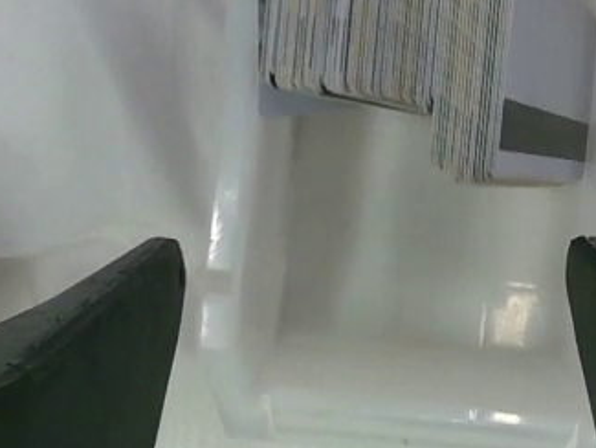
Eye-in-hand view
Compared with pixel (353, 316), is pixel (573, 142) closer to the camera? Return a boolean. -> true
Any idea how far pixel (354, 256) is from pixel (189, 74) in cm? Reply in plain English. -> The distance separating pixel (354, 256) and pixel (189, 74) is roughly 8.6 centimeters.
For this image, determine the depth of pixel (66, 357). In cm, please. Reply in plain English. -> From the viewpoint of this photo, pixel (66, 357) is 9.9 centimeters away.
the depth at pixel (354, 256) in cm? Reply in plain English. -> The depth at pixel (354, 256) is 27.5 centimeters.
